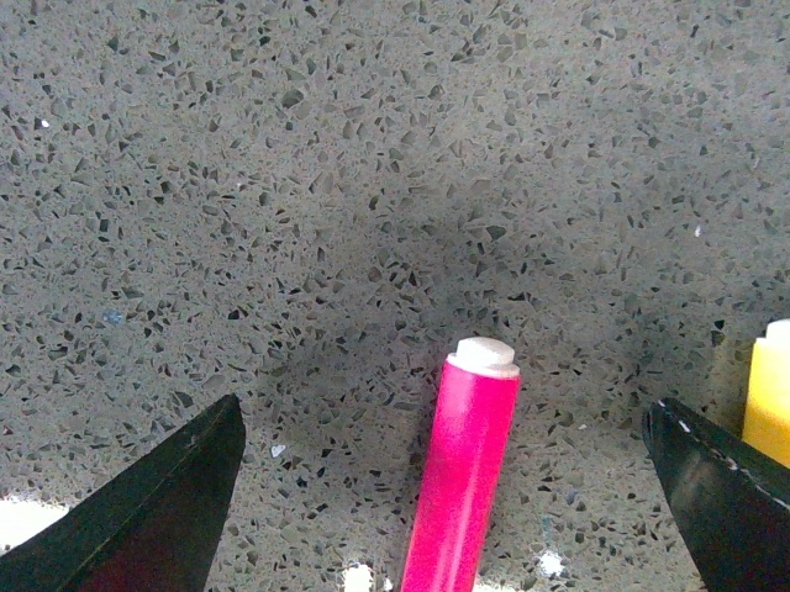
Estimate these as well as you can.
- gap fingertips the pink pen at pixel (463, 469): 0.012 m
